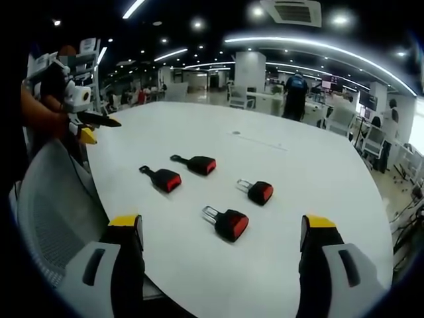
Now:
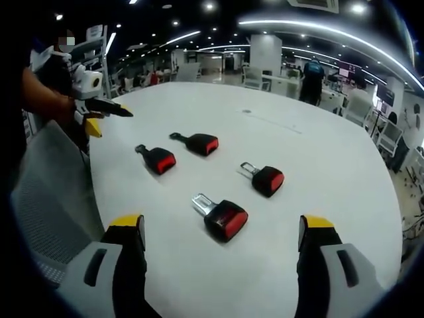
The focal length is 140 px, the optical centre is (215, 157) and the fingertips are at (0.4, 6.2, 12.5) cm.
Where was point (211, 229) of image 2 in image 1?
[221, 232]
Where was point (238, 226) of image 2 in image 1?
[242, 229]
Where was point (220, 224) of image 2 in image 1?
[229, 227]
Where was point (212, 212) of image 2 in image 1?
[220, 219]
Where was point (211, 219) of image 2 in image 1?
[220, 225]
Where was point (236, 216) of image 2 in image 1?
[240, 221]
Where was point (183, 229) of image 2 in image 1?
[197, 235]
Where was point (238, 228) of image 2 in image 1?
[242, 230]
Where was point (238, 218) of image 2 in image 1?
[242, 222]
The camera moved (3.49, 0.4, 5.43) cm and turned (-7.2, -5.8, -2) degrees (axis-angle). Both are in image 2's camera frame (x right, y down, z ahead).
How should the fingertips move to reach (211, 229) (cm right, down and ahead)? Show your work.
In image 1: (221, 232)
Lens distortion: too large to triangulate
Estimated depth ≈ 17.5 cm
Right of the camera ≈ -0.5 cm
Down from the camera ≈ 10.0 cm
Offset = (right, down, depth) − fingertips = (-0.5, 10.0, 17.5) − (0.4, 6.2, 12.5) = (-0.9, 3.8, 5.0) cm
Would the fingertips close on that exact spot? no
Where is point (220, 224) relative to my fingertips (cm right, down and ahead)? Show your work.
In image 1: (229, 227)
Lens distortion: small
With the camera's turn undone = (229, 227) rotated by (7.2, 5.8, 2) degrees = (240, 208)
Parallax in x = 240 − 220 = 20 px
Pixels from centre = 240 − 215 = 25 px
Depth = (focal length × move right − pixels from centre × move ahead) ÷ parallax = (140 × 3.49 − 25 × 5.43) ÷ 20 = (488.6 − 135.75) ÷ 20 = 352.85 ÷ 20 = 17.6 cm
Right of the camera ≈ 0.7 cm
Down from the camera ≈ 9.2 cm
Offset = (right, down, depth) − fingertips = (0.7, 9.2, 17.6) − (0.4, 6.2, 12.5) = (0.3, 3.0, 5.1) cm
Would the fingertips close on that exact spot? no
